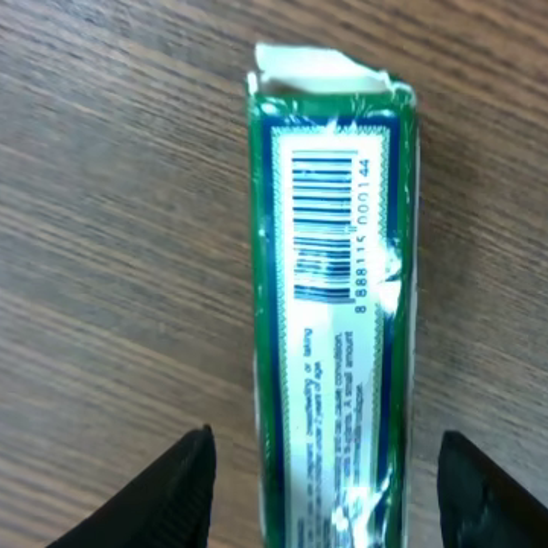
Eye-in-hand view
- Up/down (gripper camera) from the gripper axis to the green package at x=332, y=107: up
